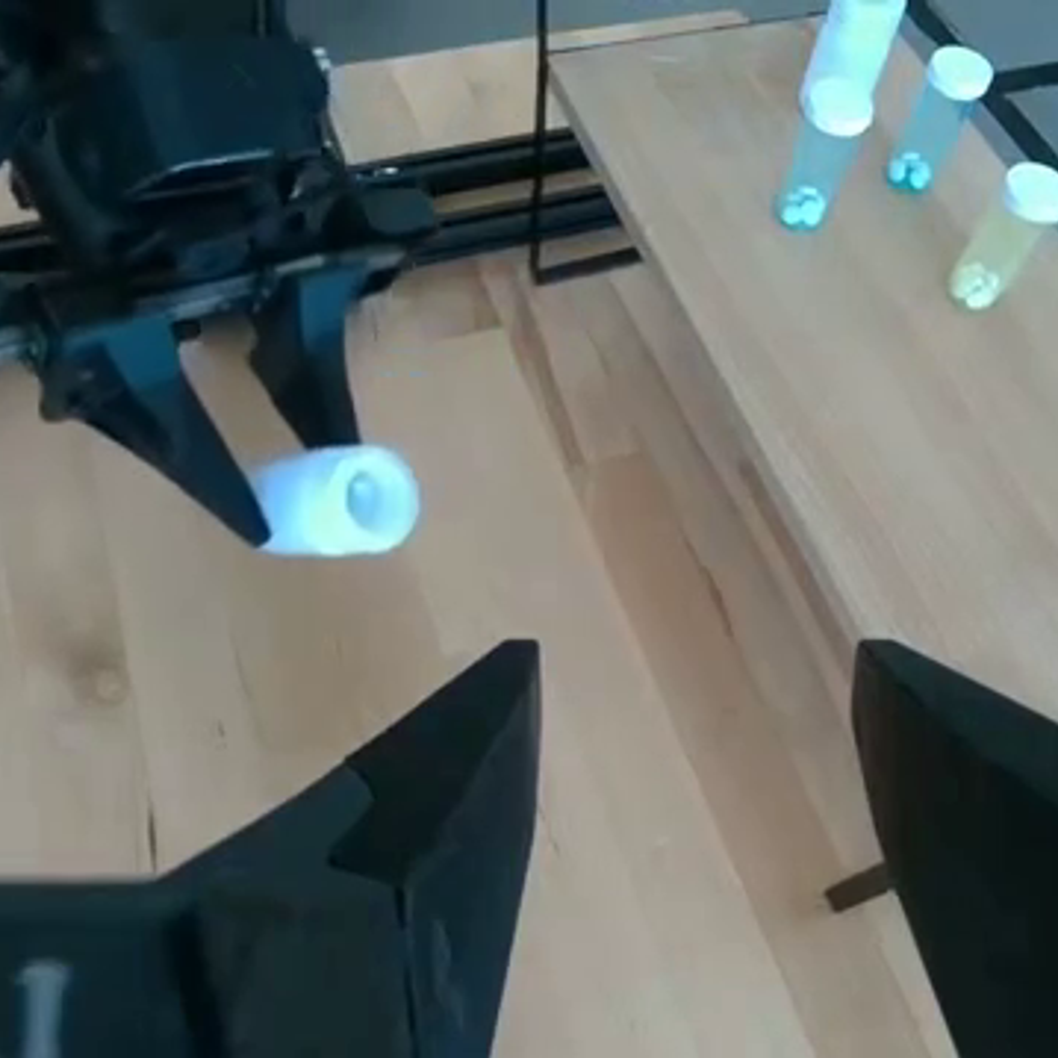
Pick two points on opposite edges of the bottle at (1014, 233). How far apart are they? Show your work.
Physical size: about 6.4 cm
Edges: (973, 307), (1051, 169)
Size in the image = sqrt((1051 - 973)^2 + (307 - 169)^2) = 159 px
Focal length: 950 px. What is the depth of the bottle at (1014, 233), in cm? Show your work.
Depth = focal length * physical size / size in the image = 950 * 6.4 / 159 = 38.2 cm
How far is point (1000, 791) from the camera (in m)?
0.07
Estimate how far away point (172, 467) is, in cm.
28.7
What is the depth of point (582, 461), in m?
0.53
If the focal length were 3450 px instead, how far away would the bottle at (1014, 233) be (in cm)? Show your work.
Depth = focal length * physical size / size in the image = 3450 * 6.4 / 159 = 138.9 cm
